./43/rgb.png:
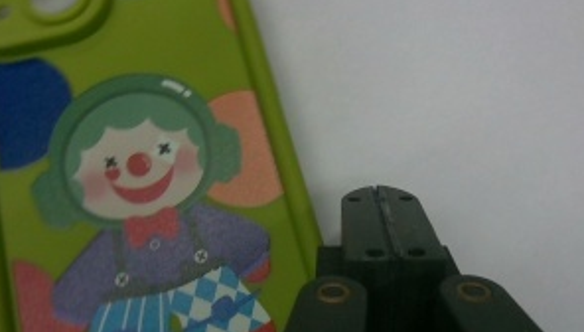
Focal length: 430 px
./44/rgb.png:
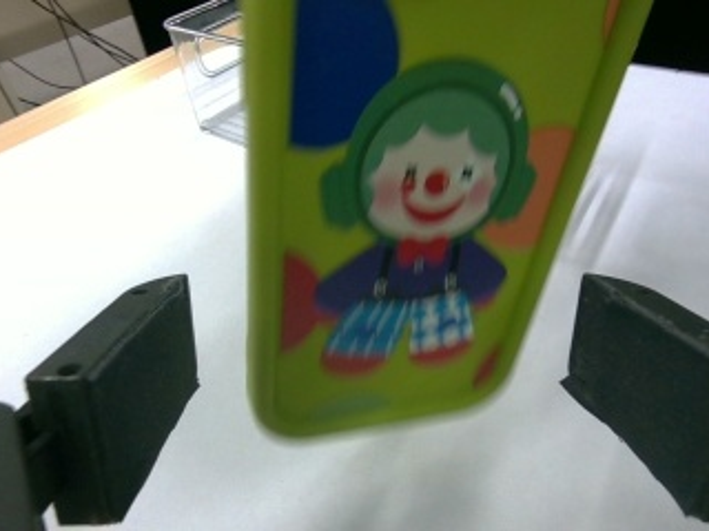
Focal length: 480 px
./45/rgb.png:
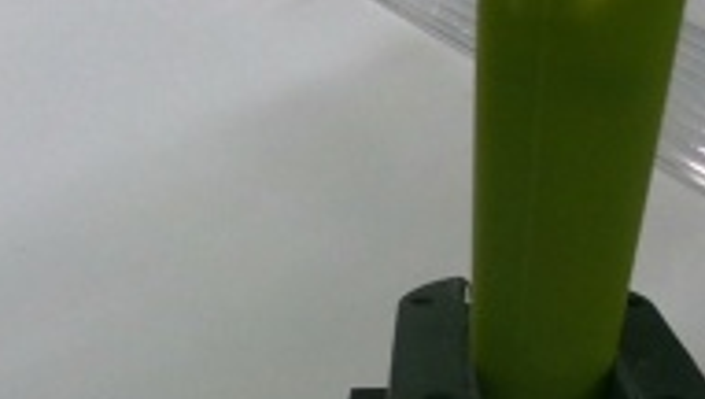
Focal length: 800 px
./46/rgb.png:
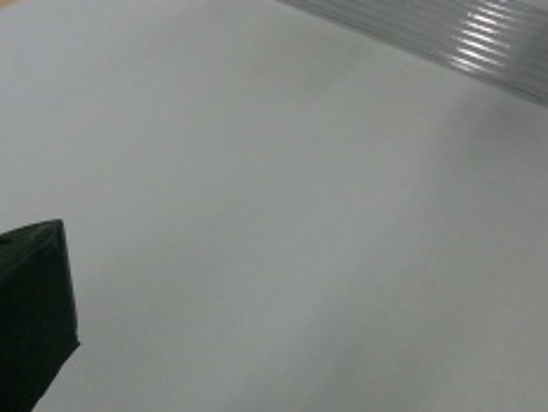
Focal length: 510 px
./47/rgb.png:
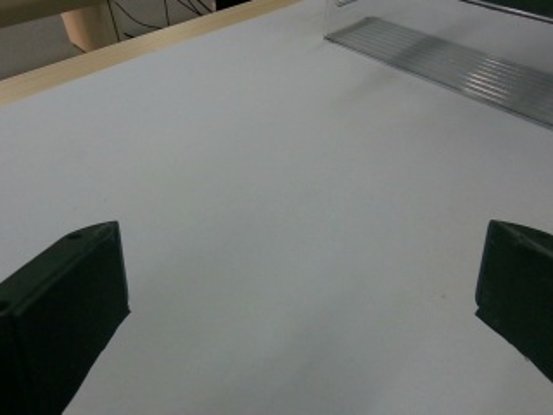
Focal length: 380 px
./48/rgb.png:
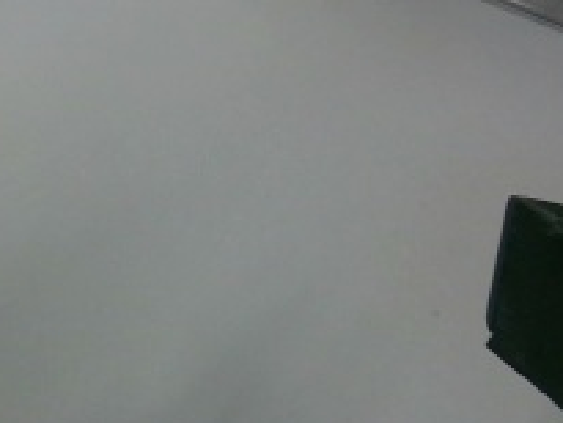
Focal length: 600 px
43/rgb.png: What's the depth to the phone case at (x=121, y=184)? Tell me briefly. Roughly 4.6 inches.
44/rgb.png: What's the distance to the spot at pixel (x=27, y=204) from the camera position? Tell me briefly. About 11.4 inches.
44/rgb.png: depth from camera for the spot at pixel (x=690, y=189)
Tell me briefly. Estimated at 11.1 inches.
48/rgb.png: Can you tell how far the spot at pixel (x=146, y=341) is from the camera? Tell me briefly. 7.3 inches.
